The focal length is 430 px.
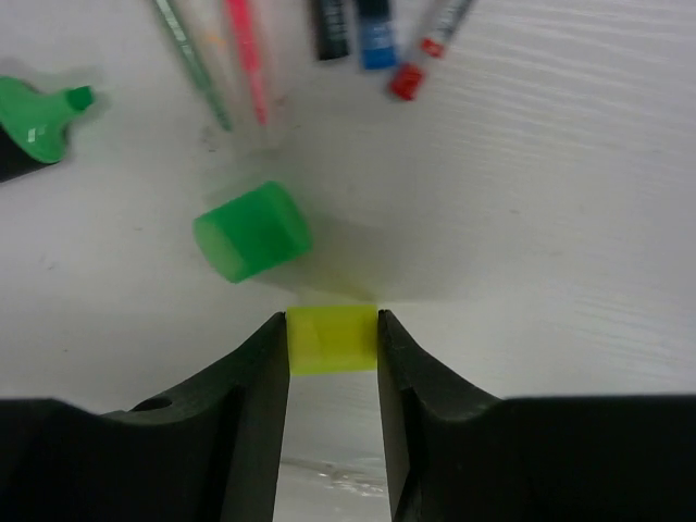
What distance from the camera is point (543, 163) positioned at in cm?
12.8

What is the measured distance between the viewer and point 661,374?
0.164 m

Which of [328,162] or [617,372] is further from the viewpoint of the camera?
[617,372]

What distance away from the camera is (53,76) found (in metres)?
0.132

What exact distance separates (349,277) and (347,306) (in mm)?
11

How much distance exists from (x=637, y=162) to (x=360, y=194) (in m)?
0.082

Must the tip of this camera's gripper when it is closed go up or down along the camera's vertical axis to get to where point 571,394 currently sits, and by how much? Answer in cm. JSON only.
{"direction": "down", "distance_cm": 3.4}

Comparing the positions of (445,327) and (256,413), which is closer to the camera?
(256,413)

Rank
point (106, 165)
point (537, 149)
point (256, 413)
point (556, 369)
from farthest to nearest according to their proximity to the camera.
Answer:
1. point (556, 369)
2. point (106, 165)
3. point (537, 149)
4. point (256, 413)

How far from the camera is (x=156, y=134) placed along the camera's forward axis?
138 mm

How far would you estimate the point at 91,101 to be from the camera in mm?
126

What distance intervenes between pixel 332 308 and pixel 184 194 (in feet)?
0.212

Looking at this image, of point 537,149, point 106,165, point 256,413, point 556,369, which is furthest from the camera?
point 556,369

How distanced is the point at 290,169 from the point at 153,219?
5.7 centimetres

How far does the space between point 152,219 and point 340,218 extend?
0.226ft

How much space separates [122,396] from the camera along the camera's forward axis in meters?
0.211

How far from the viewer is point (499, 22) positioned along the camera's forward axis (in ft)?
0.361

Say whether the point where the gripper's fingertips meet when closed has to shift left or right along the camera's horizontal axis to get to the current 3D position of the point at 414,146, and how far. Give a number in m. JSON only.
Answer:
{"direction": "right", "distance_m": 0.025}

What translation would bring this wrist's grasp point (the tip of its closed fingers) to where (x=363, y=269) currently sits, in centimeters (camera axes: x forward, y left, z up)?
(0.5, -1.0, 1.7)

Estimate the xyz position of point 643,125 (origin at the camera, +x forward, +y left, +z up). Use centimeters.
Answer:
(11.9, -8.2, 3.9)

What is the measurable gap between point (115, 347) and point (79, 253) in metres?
0.049

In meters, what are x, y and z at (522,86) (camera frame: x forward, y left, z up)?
(0.117, -0.047, 0.049)

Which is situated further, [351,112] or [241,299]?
[241,299]

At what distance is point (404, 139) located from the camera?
129 mm

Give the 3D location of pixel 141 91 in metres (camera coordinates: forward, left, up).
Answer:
(0.131, 0.064, 0.053)

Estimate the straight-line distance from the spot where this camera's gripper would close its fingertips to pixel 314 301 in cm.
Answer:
1.9

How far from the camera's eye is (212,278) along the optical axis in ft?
0.543
